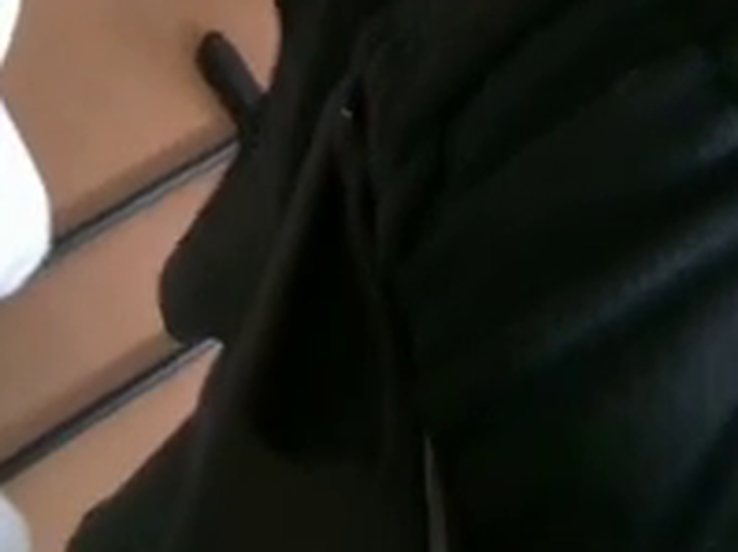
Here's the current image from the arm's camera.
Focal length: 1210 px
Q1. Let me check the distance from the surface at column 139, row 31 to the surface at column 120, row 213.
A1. approximately 0.21 m

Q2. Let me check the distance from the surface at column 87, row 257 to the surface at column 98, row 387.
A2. approximately 0.14 m

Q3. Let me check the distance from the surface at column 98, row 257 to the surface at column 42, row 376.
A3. approximately 0.13 m

